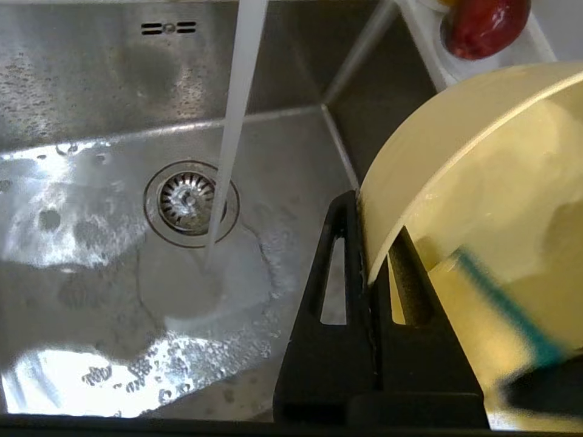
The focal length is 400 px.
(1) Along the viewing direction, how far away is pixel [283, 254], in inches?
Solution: 20.8 in
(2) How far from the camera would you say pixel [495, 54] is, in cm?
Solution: 40.8 cm
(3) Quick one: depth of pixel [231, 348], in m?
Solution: 0.474 m
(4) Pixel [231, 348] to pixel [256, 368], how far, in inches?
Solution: 1.5 in
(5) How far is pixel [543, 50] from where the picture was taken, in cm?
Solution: 39.3 cm
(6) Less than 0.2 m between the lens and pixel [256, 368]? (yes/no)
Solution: no
